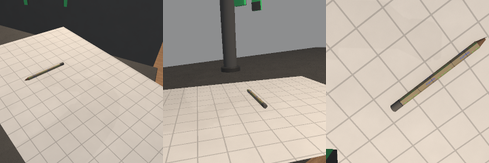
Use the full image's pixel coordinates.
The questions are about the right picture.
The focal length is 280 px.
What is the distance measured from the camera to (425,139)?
355 mm

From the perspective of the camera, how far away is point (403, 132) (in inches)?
13.97

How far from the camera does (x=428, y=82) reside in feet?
1.072

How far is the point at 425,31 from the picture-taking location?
321mm
